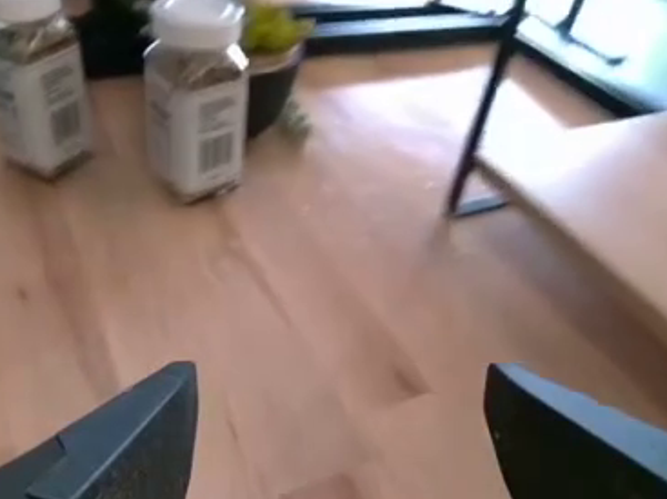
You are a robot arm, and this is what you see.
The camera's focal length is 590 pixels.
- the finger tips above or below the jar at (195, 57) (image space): below
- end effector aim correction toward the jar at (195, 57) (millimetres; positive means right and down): (-58, -59)
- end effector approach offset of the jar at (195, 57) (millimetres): 217
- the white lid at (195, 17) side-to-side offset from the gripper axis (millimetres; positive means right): -56
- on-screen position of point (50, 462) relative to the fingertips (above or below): below
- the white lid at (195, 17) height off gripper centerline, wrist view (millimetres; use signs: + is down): -77
